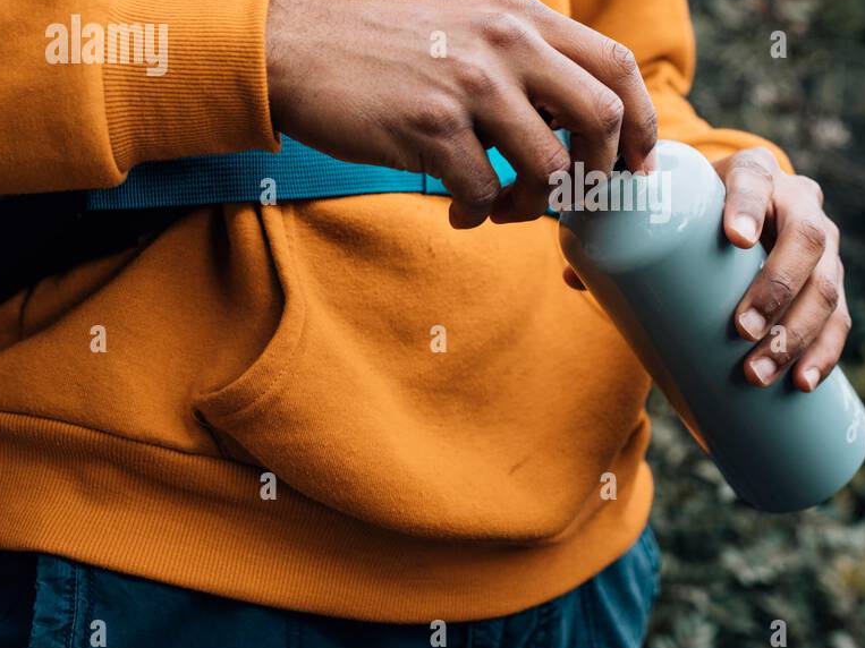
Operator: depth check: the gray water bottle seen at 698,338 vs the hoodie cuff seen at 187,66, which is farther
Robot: The gray water bottle
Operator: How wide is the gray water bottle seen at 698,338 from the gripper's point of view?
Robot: 3.2 inches
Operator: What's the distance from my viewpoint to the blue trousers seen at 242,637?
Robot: 28.8 inches
